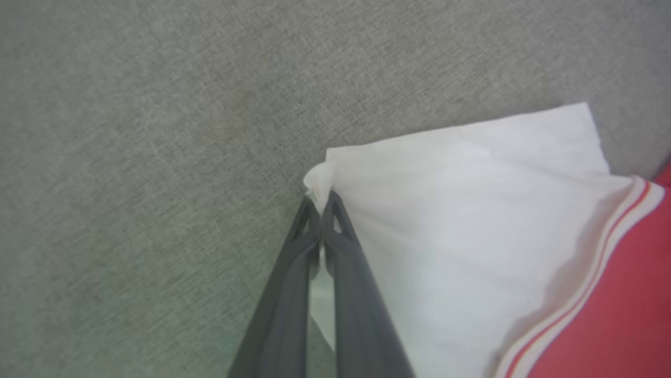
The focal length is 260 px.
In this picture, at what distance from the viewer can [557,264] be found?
108 millimetres

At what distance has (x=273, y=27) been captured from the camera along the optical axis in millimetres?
102

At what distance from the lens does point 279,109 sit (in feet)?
0.333

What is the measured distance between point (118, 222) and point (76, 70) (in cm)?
6.3

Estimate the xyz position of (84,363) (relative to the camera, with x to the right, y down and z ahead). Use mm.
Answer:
(-101, 74, 95)

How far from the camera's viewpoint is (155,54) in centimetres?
9.9

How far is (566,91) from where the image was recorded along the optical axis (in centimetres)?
11.3

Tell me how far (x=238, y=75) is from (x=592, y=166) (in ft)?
0.513

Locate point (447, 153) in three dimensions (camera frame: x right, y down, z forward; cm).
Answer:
(4.5, -1.1, 10.5)

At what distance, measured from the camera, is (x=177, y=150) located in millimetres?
98

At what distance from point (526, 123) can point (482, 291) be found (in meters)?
0.074

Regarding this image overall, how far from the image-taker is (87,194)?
0.096 meters

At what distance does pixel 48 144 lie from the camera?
95 millimetres

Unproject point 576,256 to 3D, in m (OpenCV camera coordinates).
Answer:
(0.105, 0.034, 0.108)

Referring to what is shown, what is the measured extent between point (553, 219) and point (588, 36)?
0.291 ft

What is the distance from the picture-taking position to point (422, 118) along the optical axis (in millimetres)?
106

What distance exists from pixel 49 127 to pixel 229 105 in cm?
7.3

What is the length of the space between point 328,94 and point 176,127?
6.0 cm
